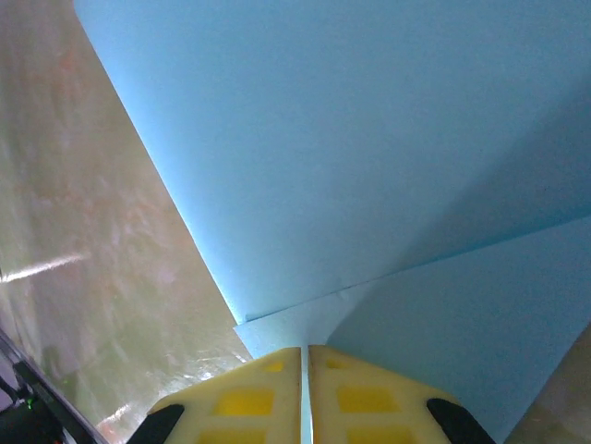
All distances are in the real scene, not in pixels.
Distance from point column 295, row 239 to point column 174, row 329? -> 8.8 cm
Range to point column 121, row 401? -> 22.8 cm
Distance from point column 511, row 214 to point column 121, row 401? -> 25.2 cm
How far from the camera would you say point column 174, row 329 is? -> 15.2 cm
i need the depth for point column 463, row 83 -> 6.0 cm
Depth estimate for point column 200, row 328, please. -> 13.7 cm
